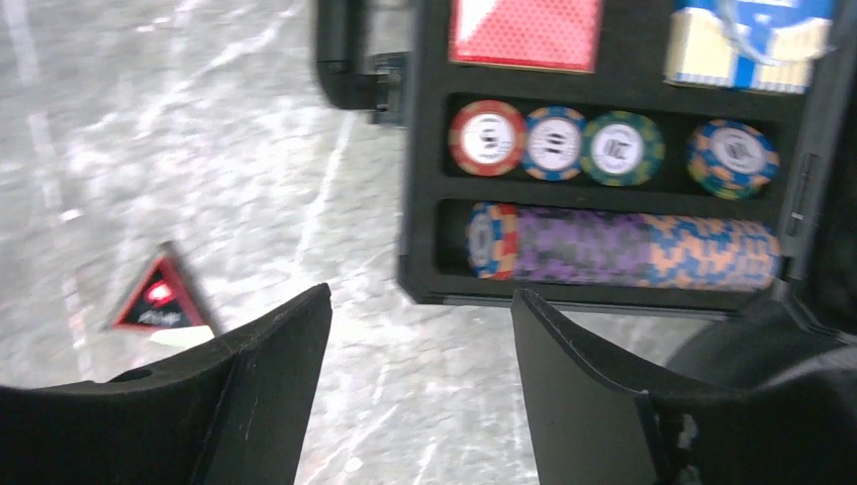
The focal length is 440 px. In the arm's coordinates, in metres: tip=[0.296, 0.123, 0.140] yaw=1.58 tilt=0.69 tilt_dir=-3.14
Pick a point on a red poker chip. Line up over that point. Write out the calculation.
Red poker chip: pixel (489, 125)
Spot straight below the gripper: (425, 250)
Error right in the image ≈ 0.034 m
Error up in the image ≈ 0.063 m
Image right, in the arm's axes = (cos(yaw), sin(yaw)) = (cos(1.58), sin(1.58)) = (-0.009, 1.000)
Image up, in the arm's axes = (-sin(yaw), cos(yaw)) = (-1.000, -0.009)
Move = error right * image right + error up * image up = 0.034 * (-0.009, 1.000) + 0.063 * (-1.000, -0.009) = (-0.063, 0.033) m
Goal = tip + move = (0.296, 0.123) + (-0.063, 0.033) = (0.233, 0.156) m
Length of the move = sqrt((-0.063)^2 + 0.033^2) = 0.071 m
Lined up before the move (within 0.02 m)? 0.071 >= 0.02, so no
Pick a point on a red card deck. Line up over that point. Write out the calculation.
Red card deck: pixel (525, 34)
Spot straight below the gripper: (425, 250)
Error right in the image ≈ 0.046 m
Error up in the image ≈ 0.102 m
Image right, in the arm's axes = (cos(yaw), sin(yaw)) = (cos(1.58), sin(1.58)) = (-0.009, 1.000)
Image up, in the arm's axes = (-sin(yaw), cos(yaw)) = (-1.000, -0.009)
Move = error right * image right + error up * image up = 0.046 * (-0.009, 1.000) + 0.102 * (-1.000, -0.009) = (-0.102, 0.045) m
Goal = tip + move = (0.296, 0.123) + (-0.102, 0.045) = (0.194, 0.168) m
Length of the move = sqrt((-0.102)^2 + 0.045^2) = 0.111 m
Lined up before the move (within 0.02 m)? 0.111 >= 0.02, so no
